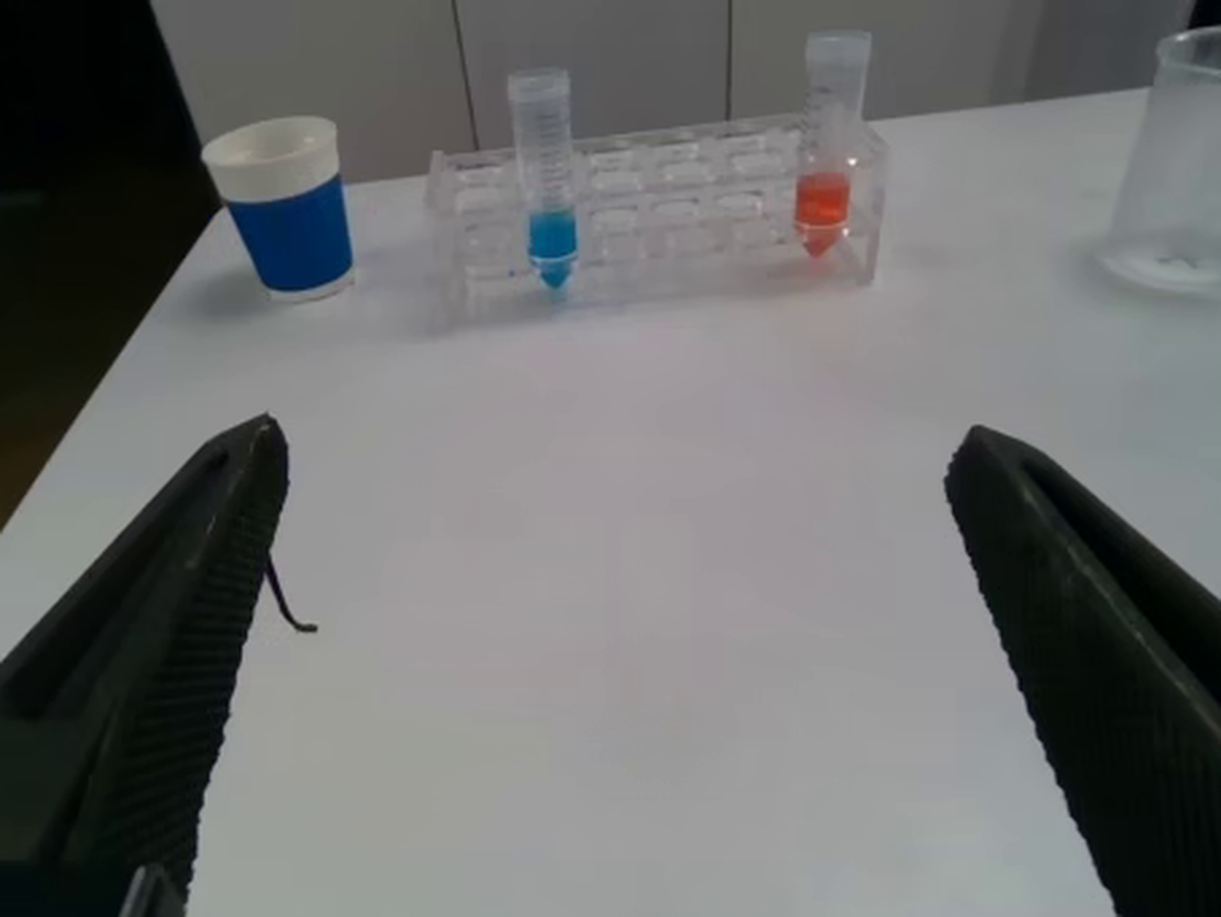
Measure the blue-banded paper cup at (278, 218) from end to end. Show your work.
Real size ≈ 10.7 cm
Opposite edges: (266, 123), (289, 299)
Size in the image = √((289 − 266)² + (299 − 123)²) = 177 px
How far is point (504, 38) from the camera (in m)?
1.271
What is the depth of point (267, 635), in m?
0.332
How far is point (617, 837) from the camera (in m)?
0.257
